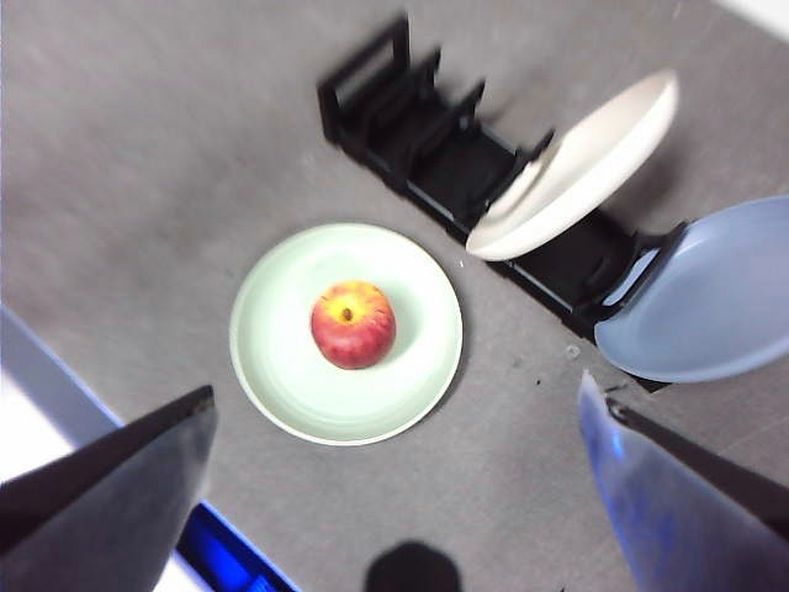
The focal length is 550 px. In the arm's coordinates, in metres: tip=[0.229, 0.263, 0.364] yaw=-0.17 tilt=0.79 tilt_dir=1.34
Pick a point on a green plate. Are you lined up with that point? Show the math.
Green plate: pixel (324, 403)
Going straight down, the gripper lands at: (371, 500)
Offset right in the picture ≈ -0.043 m
Offset up in the picture ≈ 0.077 m
Picture right, in the arm's axes = (cos(yaw), sin(yaw)) = (cos(-0.17), sin(-0.17)) = (0.986, -0.169)
Picture up, in the arm's axes = (-sin(yaw), cos(yaw)) = (0.169, 0.986)
Move = offset right × picture right + offset up × picture up = -0.043 × (0.986, -0.169) + 0.077 × (0.169, 0.986) = (-0.029, 0.083) m
Target = tip + move = (0.229, 0.263) + (-0.029, 0.083) = (0.200, 0.346) m
Length of the move = √((-0.029)² + 0.083²) = 0.088 m
Lined up (within 0.02 m)? 0.088 ≥ 0.02, so no
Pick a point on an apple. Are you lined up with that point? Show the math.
Apple: pixel (354, 327)
Going straight down, the gripper lands at: (371, 500)
Offset right in the picture ≈ -0.020 m
Offset up in the picture ≈ 0.122 m
Picture right, in the arm's axes = (cos(yaw), sin(yaw)) = (cos(-0.17), sin(-0.17)) = (0.986, -0.169)
Picture up, in the arm's axes = (-sin(yaw), cos(yaw)) = (0.169, 0.986)
Move = offset right × picture right + offset up × picture up = -0.020 × (0.986, -0.169) + 0.122 × (0.169, 0.986) = (0.001, 0.124) m
Target = tip + move = (0.229, 0.263) + (0.001, 0.124) = (0.230, 0.387) m
Length of the move = √(0.001² + 0.124²) = 0.124 m
Lined up (within 0.02 m)? 0.124 ≥ 0.02, so no
